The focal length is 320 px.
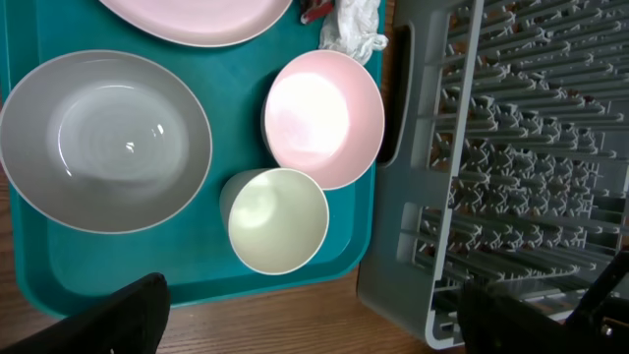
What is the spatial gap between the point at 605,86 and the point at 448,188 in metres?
0.393

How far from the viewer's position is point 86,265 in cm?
24.8

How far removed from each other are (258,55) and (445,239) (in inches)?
9.38

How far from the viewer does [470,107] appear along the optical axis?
41.4 cm

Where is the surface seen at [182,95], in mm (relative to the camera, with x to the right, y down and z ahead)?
(-97, -60, 232)

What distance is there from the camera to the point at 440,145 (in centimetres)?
30.4

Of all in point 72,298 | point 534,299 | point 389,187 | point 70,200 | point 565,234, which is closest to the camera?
point 70,200

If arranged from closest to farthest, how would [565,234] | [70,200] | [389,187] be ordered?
[70,200] → [389,187] → [565,234]

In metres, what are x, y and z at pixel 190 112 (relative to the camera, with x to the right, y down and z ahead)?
(-0.095, -0.050, 0.242)

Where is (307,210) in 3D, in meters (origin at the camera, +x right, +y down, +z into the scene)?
(-0.007, 0.027, 0.264)

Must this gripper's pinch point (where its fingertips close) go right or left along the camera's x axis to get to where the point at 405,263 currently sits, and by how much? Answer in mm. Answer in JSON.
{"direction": "right", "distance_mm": 92}

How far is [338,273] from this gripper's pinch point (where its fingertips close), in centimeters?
25.8

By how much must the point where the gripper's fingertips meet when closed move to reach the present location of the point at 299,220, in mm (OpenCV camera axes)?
(-13, 3, 177)

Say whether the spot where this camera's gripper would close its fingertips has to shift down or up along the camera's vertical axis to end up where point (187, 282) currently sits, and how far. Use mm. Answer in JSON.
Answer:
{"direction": "down", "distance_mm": 60}

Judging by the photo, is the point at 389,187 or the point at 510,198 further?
the point at 510,198

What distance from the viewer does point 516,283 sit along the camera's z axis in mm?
440

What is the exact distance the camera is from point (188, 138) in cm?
26.0

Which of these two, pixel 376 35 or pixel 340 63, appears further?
pixel 376 35

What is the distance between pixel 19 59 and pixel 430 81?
1.074 ft

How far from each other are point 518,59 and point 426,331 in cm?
36.5

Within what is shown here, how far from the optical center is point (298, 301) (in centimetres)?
34.3

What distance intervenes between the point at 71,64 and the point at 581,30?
561mm

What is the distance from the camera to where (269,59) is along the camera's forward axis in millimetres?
293

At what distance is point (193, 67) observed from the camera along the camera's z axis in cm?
26.5

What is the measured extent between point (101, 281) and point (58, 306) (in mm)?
30

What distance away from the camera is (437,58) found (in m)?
0.311

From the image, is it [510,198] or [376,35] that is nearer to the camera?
[376,35]
